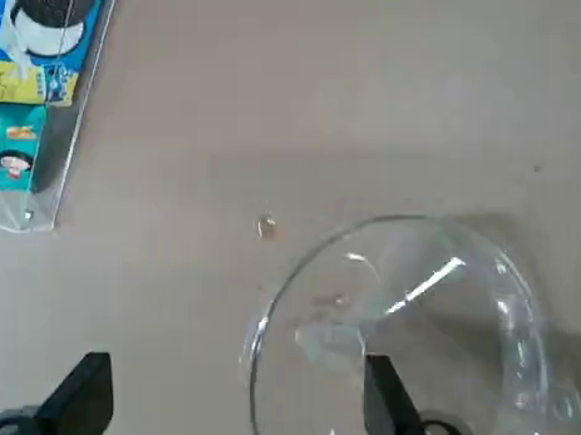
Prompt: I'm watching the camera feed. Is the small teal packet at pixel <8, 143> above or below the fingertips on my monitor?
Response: above

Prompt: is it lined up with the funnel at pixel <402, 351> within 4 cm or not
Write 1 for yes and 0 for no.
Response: 0

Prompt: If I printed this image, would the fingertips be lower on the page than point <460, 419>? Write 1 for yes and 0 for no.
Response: 0

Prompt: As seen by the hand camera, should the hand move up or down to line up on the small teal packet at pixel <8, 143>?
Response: up

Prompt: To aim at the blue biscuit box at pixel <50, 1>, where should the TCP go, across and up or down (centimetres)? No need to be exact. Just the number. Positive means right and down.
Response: (-14, -17)

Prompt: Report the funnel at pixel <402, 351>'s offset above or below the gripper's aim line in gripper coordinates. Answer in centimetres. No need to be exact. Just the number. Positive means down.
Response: 2

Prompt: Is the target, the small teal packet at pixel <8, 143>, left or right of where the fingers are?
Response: left

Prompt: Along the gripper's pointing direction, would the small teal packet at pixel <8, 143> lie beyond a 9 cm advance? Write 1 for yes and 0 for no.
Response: 1

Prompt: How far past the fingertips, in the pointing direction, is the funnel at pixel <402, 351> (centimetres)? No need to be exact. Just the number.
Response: 6

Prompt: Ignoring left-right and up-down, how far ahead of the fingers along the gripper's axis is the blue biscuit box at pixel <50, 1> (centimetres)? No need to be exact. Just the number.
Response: 18

